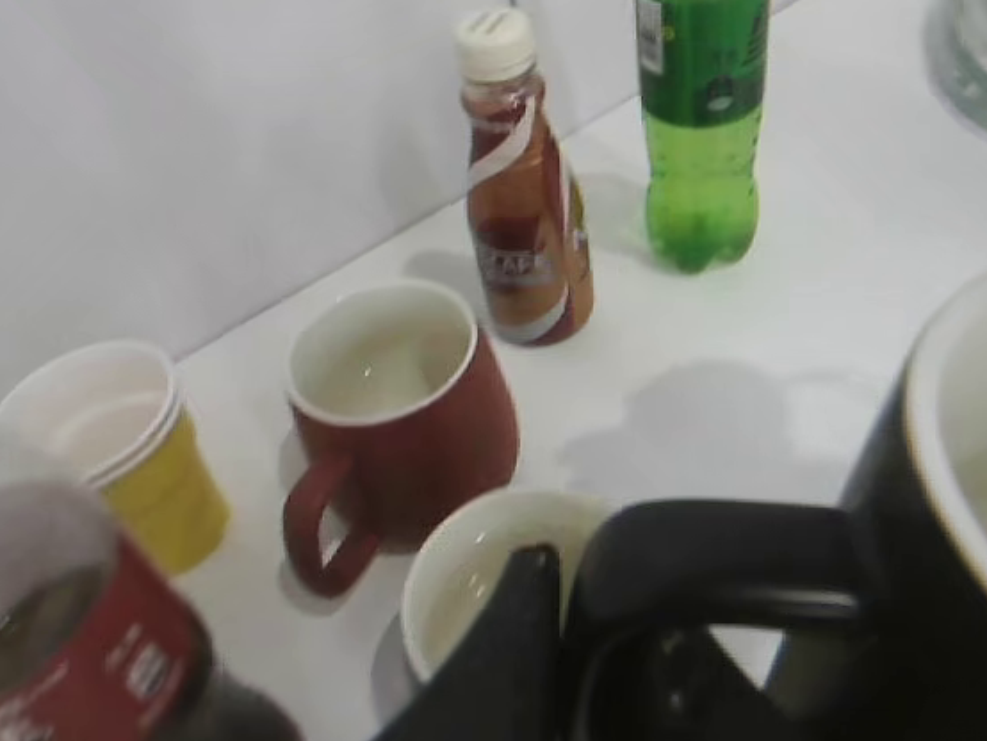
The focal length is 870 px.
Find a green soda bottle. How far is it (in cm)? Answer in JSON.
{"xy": [706, 107], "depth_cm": 40.6}
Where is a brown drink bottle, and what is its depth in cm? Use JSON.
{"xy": [524, 196], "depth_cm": 38.8}
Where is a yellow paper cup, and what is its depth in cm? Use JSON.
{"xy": [120, 453], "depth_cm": 33.1}
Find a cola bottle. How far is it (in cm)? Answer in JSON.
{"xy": [102, 697], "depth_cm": 20.1}
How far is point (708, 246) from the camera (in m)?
0.469
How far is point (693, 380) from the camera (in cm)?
42.5
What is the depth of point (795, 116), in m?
0.568
